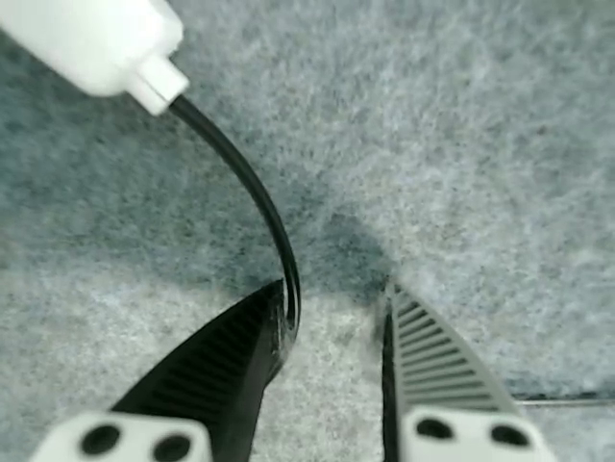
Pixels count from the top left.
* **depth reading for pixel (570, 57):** 9.2 centimetres
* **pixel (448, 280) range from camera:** 11.6 centimetres
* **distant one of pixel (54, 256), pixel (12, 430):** pixel (12, 430)
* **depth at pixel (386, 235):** 11.1 centimetres
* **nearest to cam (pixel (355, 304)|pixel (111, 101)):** pixel (111, 101)
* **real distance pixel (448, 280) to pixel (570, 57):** 5.8 centimetres
